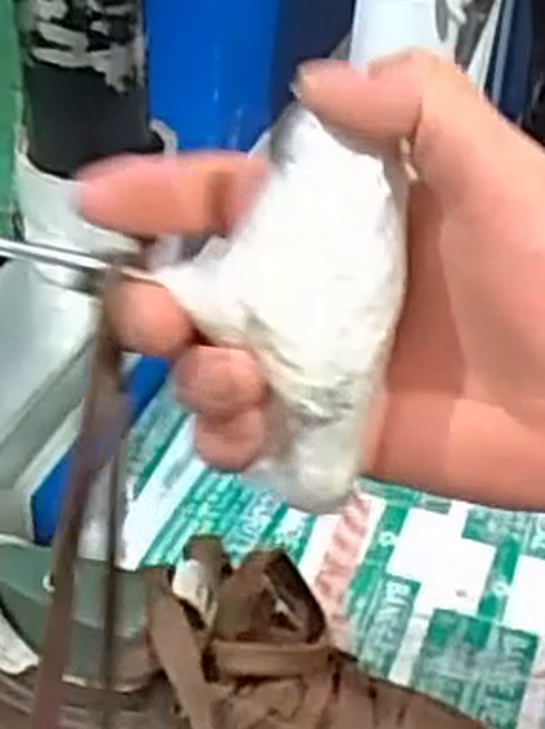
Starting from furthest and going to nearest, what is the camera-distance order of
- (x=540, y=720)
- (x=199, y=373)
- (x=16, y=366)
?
(x=16, y=366) → (x=540, y=720) → (x=199, y=373)

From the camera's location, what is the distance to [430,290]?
1.152 ft

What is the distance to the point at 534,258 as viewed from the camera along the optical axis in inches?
12.17

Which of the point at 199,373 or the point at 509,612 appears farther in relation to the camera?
the point at 509,612

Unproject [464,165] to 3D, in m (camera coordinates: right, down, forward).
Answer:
(0.046, -0.048, 0.304)

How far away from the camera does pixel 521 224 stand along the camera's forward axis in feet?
1.00

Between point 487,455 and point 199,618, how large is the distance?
19.5 centimetres

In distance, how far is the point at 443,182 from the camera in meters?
0.31

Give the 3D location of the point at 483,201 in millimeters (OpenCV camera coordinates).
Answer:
(51, -39, 307)

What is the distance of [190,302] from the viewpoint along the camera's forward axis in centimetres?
34.3

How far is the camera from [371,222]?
0.32 m

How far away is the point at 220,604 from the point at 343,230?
235 millimetres

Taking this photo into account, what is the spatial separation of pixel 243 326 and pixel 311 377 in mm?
22

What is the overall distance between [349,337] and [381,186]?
0.131 ft

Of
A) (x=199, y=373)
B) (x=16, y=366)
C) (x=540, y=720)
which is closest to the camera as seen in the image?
(x=199, y=373)

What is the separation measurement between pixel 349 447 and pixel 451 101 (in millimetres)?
97

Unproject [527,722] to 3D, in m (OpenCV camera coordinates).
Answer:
(0.120, 0.168, 0.605)

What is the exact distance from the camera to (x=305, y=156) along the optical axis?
32.0 cm

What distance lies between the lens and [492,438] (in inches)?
13.66

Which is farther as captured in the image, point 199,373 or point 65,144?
point 65,144

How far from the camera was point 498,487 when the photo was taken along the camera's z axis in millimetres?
353

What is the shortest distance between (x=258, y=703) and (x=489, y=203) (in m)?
0.27
